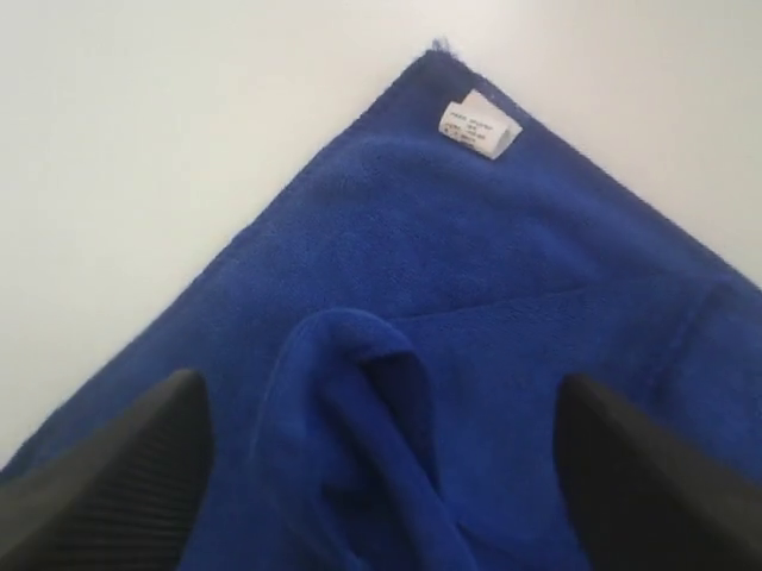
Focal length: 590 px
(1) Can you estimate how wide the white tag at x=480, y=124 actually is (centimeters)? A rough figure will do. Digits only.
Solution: 2
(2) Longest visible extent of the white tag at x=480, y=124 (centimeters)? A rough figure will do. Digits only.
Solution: 3
